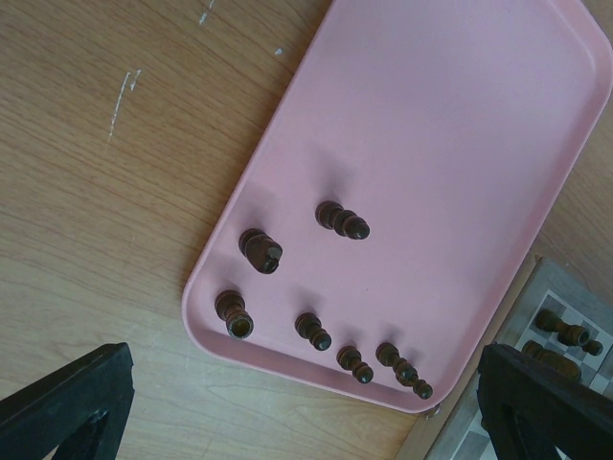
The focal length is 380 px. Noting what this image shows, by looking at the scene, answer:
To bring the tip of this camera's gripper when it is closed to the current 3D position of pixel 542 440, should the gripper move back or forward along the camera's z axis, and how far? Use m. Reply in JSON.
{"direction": "back", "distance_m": 0.018}

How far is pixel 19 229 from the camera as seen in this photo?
0.558 feet

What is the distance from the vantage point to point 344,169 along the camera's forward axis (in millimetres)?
223

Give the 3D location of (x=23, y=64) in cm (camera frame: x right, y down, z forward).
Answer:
(-11.9, -7.1, 15.8)

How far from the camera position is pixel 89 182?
6.96 inches

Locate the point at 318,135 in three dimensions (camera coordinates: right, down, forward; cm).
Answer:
(0.9, -5.5, 21.2)

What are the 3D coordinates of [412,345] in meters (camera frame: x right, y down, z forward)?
(0.081, 0.084, 0.276)

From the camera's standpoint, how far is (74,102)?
0.550 feet

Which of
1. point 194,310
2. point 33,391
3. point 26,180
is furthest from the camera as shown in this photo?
point 194,310

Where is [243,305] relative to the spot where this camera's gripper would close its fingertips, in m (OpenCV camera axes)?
(-0.034, 0.007, 0.115)

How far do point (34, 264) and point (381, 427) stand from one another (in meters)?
0.257

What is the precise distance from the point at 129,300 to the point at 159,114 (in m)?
0.096

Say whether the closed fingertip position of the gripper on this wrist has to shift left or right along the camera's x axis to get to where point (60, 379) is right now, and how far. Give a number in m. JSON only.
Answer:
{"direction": "left", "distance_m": 0.048}

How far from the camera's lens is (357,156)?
225 mm

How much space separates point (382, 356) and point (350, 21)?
211 mm

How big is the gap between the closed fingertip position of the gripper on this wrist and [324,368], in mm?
165

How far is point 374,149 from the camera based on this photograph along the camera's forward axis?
0.228 m

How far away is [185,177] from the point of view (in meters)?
0.193

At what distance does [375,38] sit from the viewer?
21.3cm

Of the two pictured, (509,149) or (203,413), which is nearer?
(203,413)

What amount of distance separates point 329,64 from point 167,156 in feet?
0.329

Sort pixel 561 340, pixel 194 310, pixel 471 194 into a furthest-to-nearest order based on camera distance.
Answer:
pixel 561 340 > pixel 471 194 > pixel 194 310

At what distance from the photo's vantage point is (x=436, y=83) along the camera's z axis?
0.234 metres

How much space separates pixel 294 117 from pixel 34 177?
0.128 metres

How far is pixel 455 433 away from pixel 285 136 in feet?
0.832

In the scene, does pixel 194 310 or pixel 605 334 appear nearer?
pixel 194 310

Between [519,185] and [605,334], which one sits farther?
[605,334]
